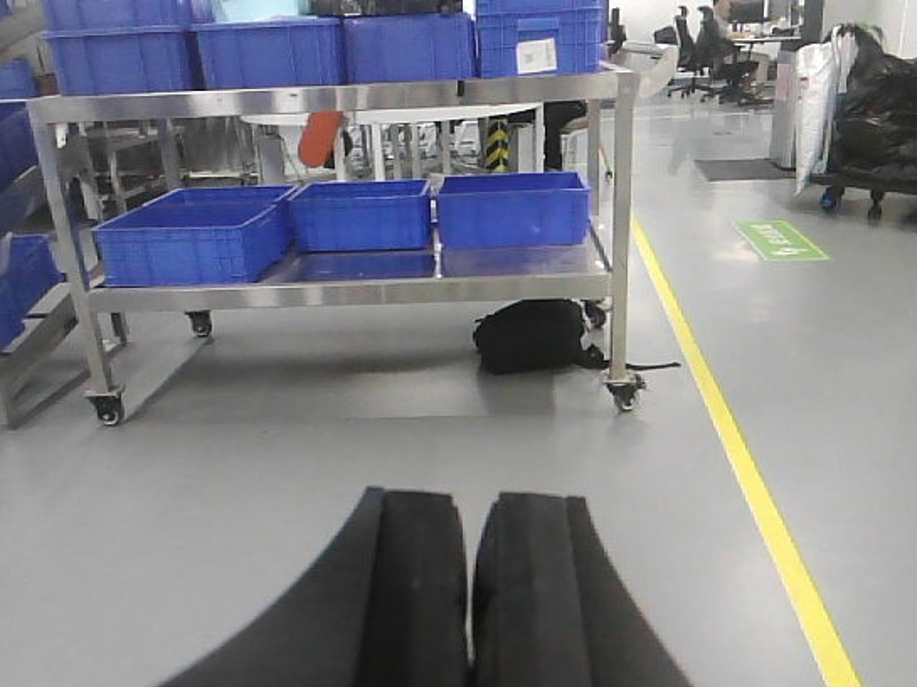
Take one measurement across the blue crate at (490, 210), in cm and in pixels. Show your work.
Actual size ≈ 42.9 cm
Endpoints: (437, 212), (587, 207)
Size in pixels = √((587 − 437)² + (212 − 207)²) = 150 px
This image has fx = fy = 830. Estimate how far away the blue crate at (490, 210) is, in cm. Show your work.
Depth = focal length × actual size ÷ size in pixels = 830 × 42.9 ÷ 150 = 237.4 cm
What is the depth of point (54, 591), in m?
1.628
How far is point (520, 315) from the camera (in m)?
2.466
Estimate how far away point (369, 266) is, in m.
2.285
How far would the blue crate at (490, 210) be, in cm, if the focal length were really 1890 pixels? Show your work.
Depth = focal length × actual size ÷ size in pixels = 1890 × 42.9 ÷ 150 = 540.5 cm
